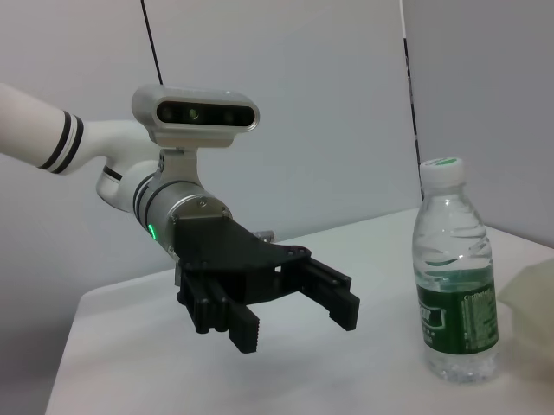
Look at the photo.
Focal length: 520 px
In camera coordinates, the point at (95, 150) has a depth of 47.1 cm.
From the viewpoint of this photo, the point at (195, 134) is 36.7 cm away.
The image puts the bottle @ (454, 294) at a depth of 40.1 cm.
